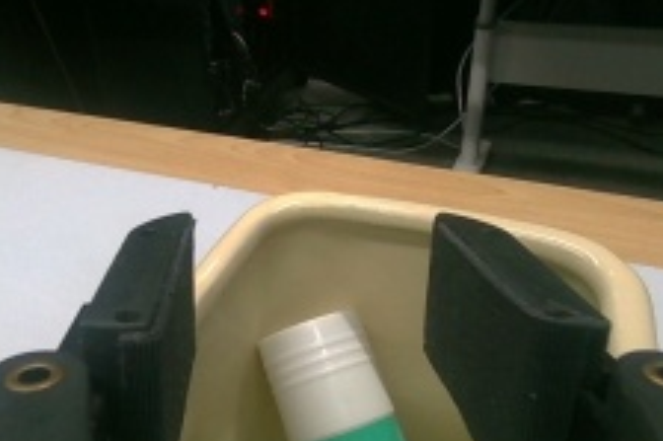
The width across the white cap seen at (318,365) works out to 0.023 m.
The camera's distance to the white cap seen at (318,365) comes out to 0.141 m.
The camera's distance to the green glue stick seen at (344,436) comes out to 0.135 m.
